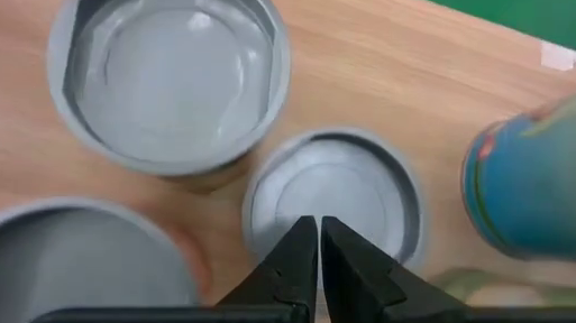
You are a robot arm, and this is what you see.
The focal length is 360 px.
Checking: how far is the surface at x=488, y=225 from my camera right now?
[A] 15 centimeters [B] 7 centimeters
[A]
If I'm looking through this camera, how far away is the surface at x=261, y=48?
[A] 10 centimeters [B] 83 centimeters [C] 21 centimeters [D] 41 centimeters
[A]
I need to know which is nearer the camera, the surface at x=219, y=267 or the surface at x=134, y=131.
[A] the surface at x=219, y=267 [B] the surface at x=134, y=131
[B]
